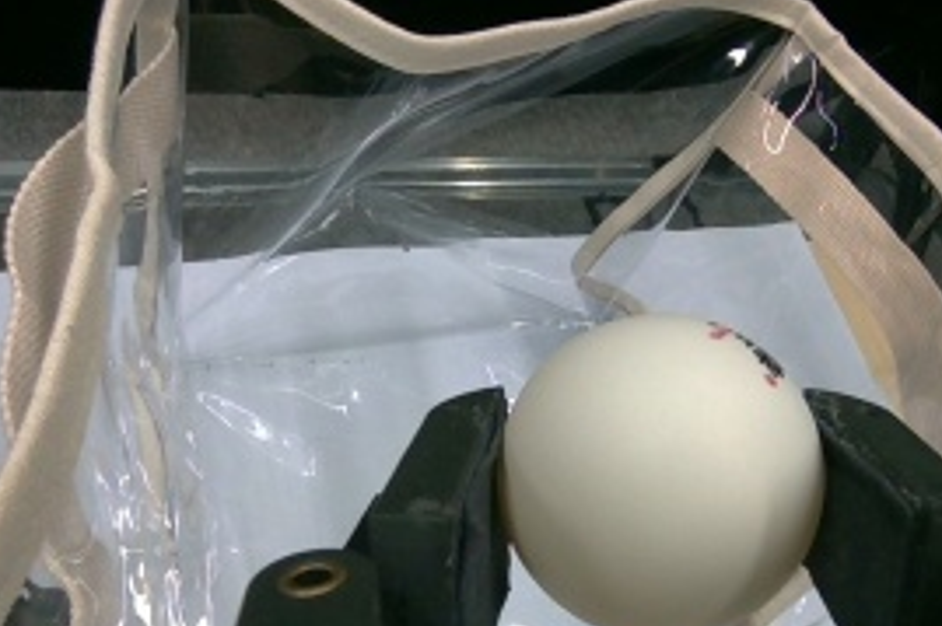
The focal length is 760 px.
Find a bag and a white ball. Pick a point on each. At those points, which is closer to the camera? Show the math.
Bag: pixel (677, 197), depth ≈ 31.5 cm
White ball: pixel (660, 487), depth ≈ 8.0 cm
Depths: 8.0 < 31.5
Answer: white ball
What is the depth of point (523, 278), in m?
0.401
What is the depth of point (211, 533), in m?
0.307
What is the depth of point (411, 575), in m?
0.071
